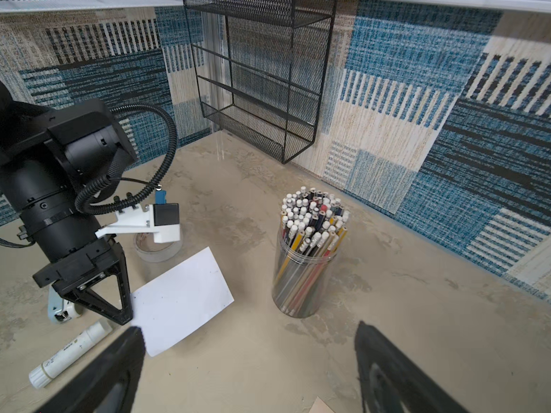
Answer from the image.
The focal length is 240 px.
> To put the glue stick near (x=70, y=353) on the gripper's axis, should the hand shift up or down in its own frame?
down
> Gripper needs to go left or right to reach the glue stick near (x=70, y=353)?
left
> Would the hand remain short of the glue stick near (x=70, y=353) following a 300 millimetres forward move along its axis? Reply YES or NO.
NO
